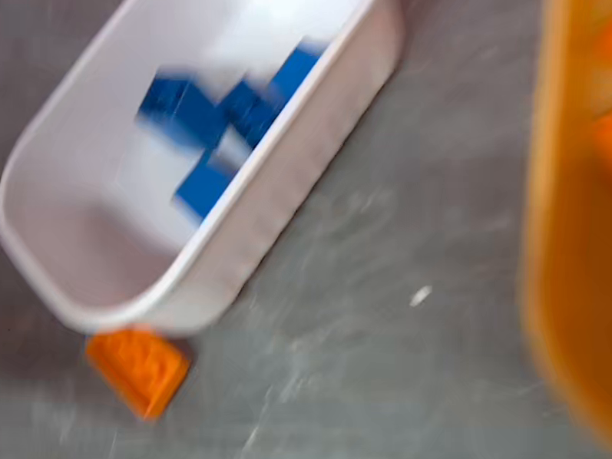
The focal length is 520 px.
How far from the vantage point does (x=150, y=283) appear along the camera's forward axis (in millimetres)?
320

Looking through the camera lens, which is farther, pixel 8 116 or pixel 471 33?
pixel 8 116

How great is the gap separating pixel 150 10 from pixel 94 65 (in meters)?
0.05

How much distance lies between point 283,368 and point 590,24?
221mm

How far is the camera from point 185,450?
0.893 feet

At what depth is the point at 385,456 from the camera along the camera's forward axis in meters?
0.23

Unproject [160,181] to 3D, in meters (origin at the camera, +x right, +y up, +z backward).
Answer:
(-0.095, 0.030, -0.353)

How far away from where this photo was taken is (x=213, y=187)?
12.16 inches

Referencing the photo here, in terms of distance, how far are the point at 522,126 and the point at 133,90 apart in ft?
0.81

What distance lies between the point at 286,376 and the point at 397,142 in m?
0.13

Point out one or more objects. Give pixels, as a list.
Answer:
- yellow-orange plastic tub (575, 267)

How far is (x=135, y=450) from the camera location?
28.6 centimetres

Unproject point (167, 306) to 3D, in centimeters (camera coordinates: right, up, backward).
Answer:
(-6.4, -3.4, -24.5)

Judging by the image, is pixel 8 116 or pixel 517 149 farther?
pixel 8 116

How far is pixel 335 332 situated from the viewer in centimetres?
26.1

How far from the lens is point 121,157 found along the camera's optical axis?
0.36 m

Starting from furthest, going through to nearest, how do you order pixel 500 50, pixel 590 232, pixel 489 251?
pixel 500 50
pixel 489 251
pixel 590 232

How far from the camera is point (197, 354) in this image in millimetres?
292
